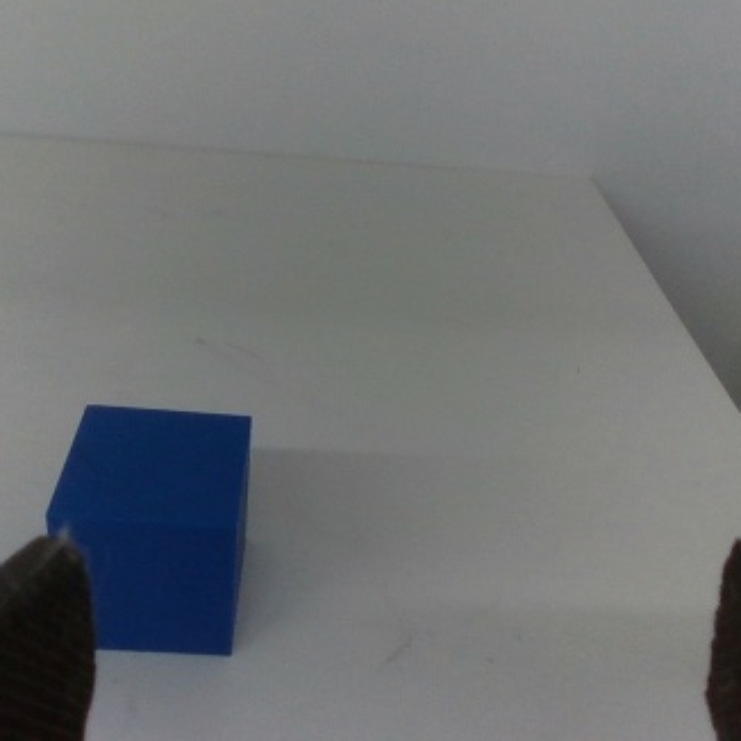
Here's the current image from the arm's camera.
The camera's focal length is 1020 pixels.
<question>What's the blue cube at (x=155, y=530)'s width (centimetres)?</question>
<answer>around 5.2 centimeters</answer>
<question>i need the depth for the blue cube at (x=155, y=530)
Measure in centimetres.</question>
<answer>around 26.9 centimeters</answer>
